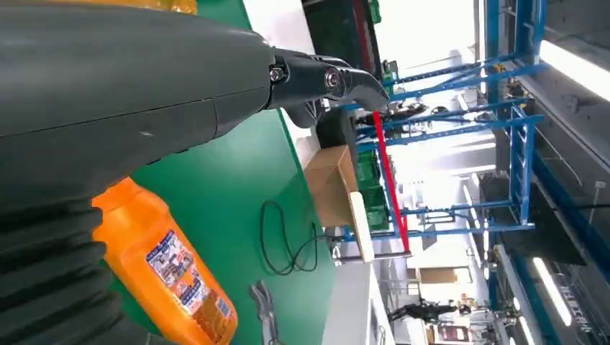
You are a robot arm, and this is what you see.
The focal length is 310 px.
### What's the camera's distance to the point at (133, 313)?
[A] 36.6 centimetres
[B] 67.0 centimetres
A

